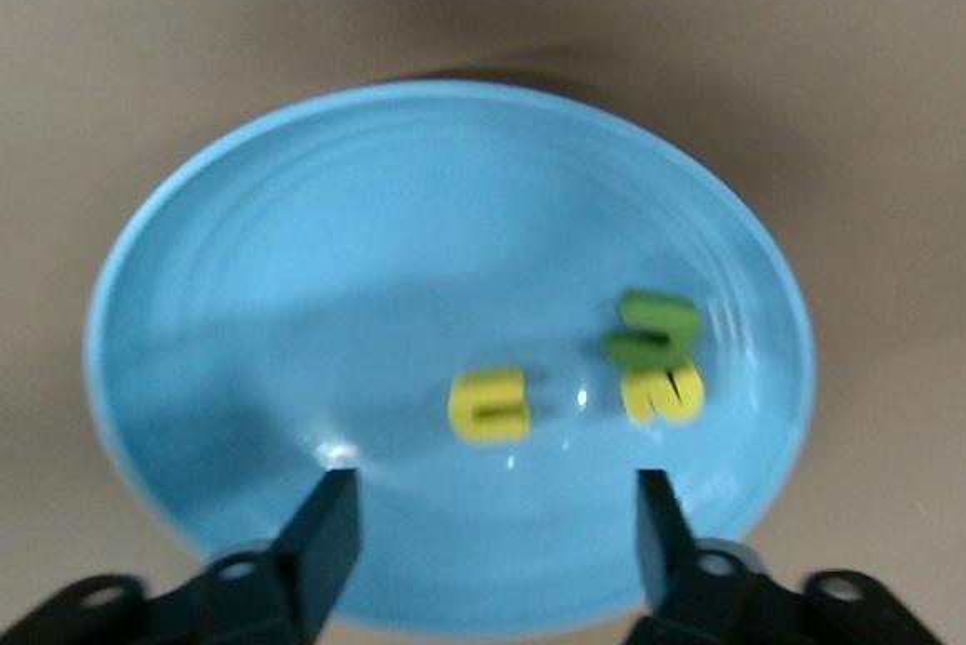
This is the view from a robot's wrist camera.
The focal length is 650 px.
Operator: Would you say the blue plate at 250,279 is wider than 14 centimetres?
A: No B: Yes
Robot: B
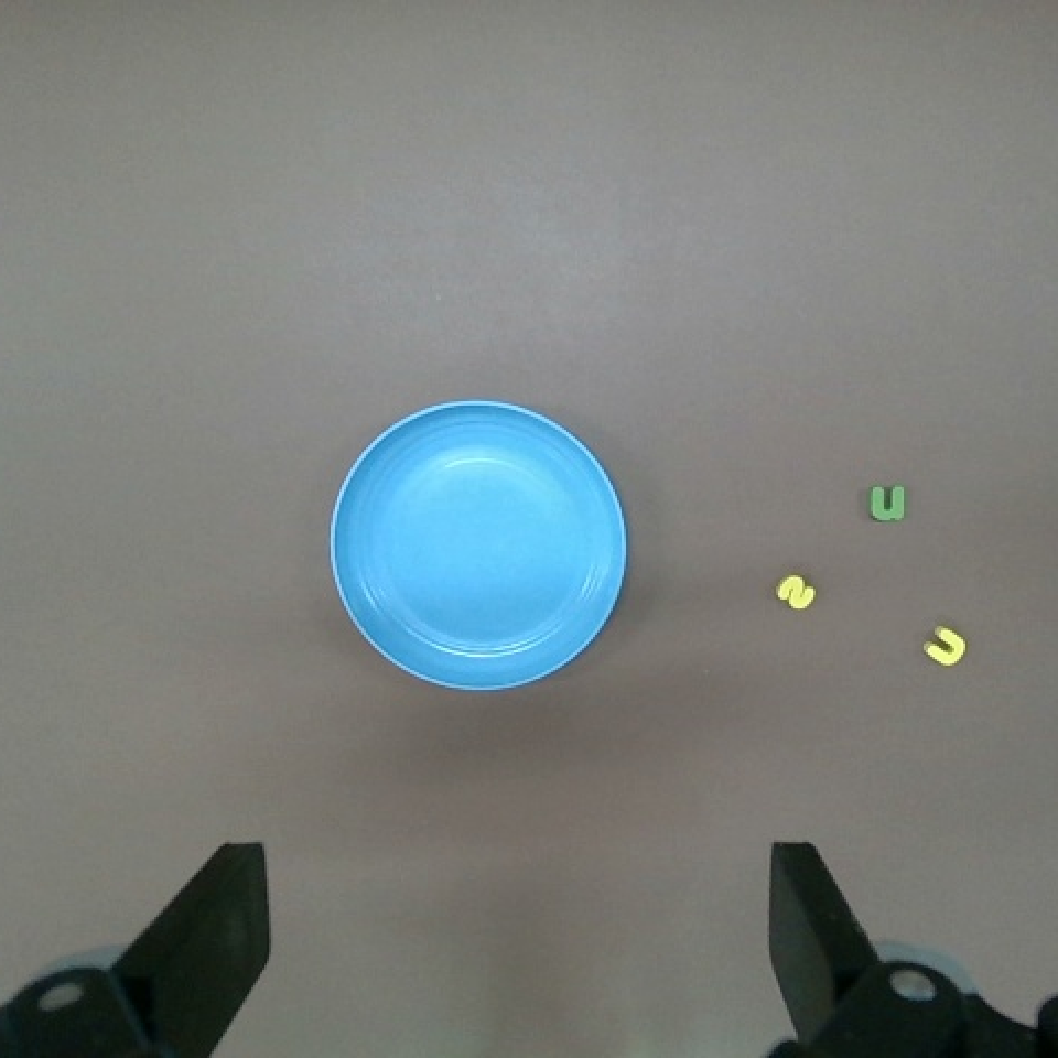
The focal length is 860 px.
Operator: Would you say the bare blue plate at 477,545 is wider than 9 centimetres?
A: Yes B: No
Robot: A
